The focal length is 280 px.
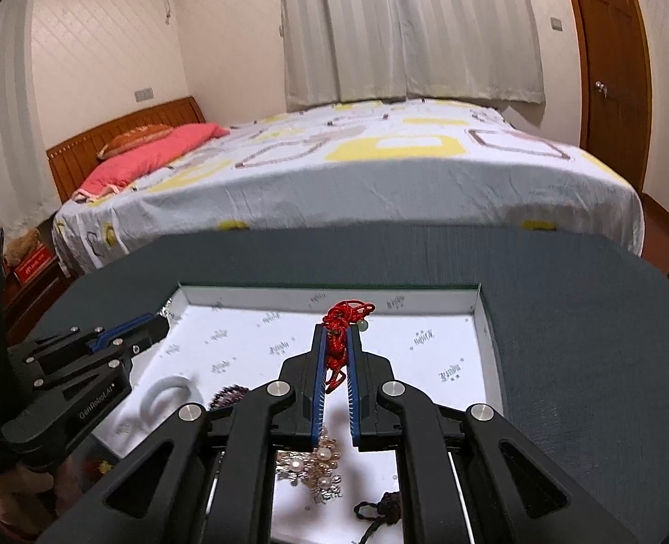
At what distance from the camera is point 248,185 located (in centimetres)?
52.0

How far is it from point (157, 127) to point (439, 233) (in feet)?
5.087

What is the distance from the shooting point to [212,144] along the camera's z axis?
4.043ft

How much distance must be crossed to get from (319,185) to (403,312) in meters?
0.301

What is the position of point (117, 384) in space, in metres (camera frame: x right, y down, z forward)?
(-0.108, 0.057, 0.103)

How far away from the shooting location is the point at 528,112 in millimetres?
1286

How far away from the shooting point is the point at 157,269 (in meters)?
0.443

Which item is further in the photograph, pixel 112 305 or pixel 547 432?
pixel 112 305

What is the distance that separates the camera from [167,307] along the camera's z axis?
0.947 feet

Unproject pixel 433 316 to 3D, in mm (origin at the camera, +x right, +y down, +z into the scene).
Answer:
(91, 41, 249)

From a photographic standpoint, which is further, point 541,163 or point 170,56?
point 170,56

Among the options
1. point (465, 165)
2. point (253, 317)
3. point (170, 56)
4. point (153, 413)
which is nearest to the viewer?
point (153, 413)

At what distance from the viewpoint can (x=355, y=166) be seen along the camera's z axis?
44.5 cm

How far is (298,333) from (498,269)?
241 millimetres

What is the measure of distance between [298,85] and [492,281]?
181.4 cm

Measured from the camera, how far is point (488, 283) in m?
0.285

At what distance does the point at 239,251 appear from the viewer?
0.453 m
